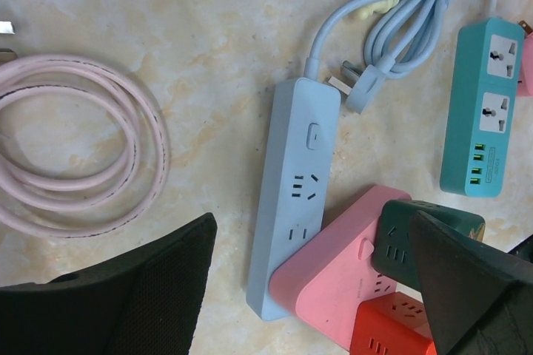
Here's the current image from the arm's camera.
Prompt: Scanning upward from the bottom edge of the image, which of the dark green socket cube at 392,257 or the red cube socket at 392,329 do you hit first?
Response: The red cube socket

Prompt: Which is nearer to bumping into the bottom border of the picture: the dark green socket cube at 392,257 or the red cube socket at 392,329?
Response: The red cube socket

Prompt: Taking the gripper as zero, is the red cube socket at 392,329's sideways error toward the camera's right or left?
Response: Right

